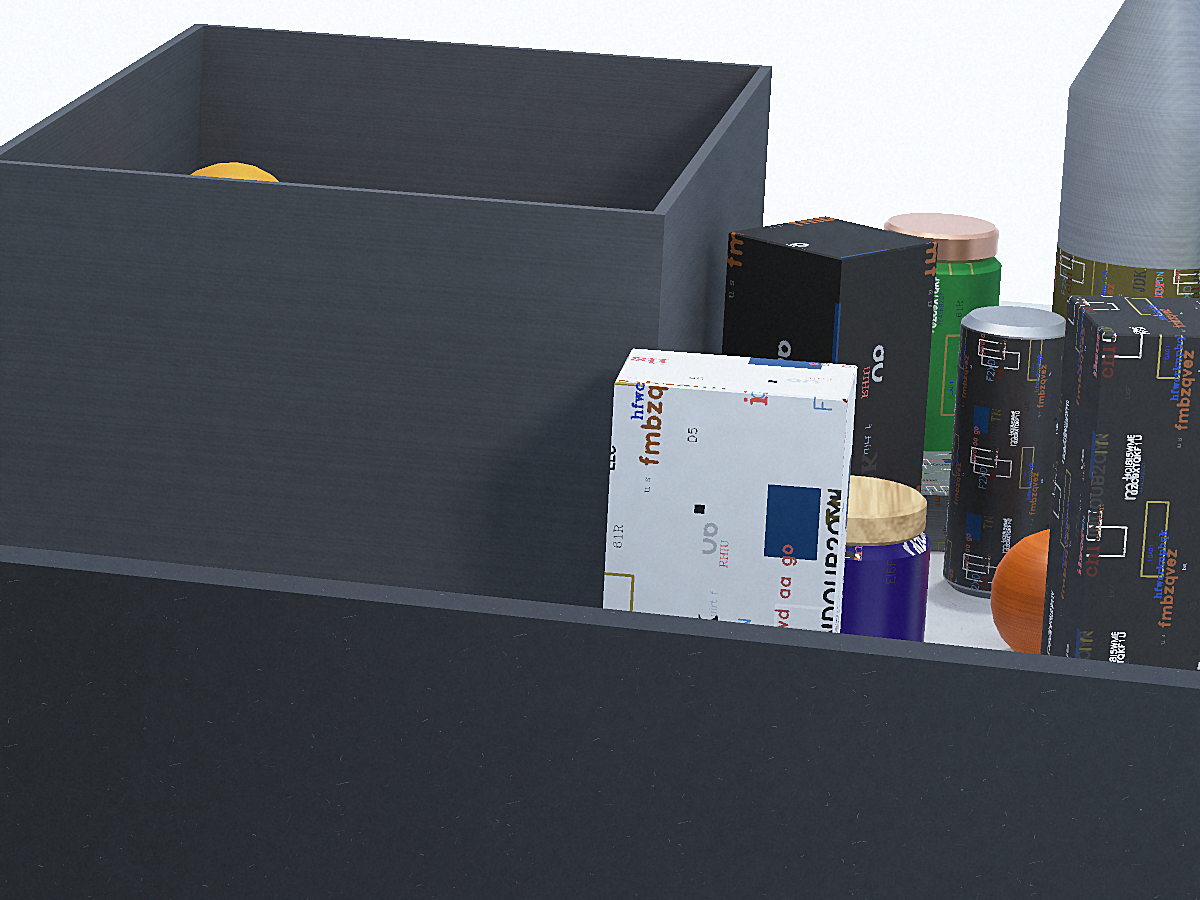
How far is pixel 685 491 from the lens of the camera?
73.18 inches

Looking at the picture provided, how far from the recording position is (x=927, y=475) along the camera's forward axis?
227.0cm

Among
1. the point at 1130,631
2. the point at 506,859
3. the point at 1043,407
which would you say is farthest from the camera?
the point at 1043,407

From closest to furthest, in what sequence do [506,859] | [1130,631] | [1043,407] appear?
[506,859]
[1130,631]
[1043,407]

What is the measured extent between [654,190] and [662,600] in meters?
0.49

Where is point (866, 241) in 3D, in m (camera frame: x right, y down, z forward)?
(0.121, -0.095, 2.056)

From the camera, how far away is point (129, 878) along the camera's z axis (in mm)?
1571

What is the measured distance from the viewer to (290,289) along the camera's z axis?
76.65 inches

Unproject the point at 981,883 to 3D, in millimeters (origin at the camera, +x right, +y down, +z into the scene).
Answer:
(127, 144, 1509)

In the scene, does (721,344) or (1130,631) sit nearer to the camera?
(1130,631)

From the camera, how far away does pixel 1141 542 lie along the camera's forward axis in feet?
6.22

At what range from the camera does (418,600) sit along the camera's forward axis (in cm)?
153.2

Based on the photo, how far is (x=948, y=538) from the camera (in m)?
2.17

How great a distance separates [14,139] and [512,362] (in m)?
0.25

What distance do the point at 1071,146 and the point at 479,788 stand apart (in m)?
0.76

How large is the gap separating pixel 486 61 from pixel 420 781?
0.83 meters

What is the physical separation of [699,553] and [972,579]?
33.0 centimetres

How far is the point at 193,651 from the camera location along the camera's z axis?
1.55 meters

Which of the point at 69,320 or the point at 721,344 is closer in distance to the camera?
the point at 69,320

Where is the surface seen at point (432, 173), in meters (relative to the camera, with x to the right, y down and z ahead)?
(-0.086, -0.142, 2.332)

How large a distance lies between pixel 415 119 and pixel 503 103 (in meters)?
0.05

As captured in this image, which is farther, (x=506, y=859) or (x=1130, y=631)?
(x=1130, y=631)

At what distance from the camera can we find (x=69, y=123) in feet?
6.83
